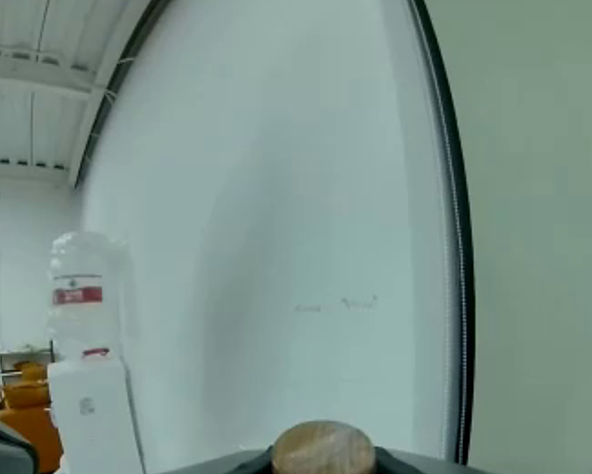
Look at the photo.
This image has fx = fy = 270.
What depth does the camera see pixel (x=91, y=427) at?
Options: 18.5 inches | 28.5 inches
28.5 inches
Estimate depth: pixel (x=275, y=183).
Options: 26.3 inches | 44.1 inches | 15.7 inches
15.7 inches
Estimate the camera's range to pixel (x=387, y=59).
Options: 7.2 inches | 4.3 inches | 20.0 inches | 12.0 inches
12.0 inches
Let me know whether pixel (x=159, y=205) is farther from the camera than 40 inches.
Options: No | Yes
No
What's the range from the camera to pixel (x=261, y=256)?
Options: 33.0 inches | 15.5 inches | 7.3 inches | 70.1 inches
15.5 inches
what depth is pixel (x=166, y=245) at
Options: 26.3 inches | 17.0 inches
26.3 inches
